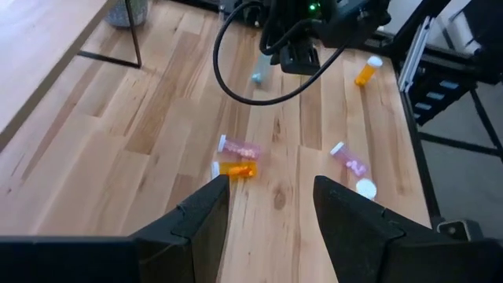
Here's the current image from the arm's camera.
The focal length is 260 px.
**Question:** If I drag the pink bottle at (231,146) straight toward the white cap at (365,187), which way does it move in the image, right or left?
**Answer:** right

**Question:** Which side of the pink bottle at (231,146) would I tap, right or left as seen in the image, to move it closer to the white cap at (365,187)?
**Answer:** left

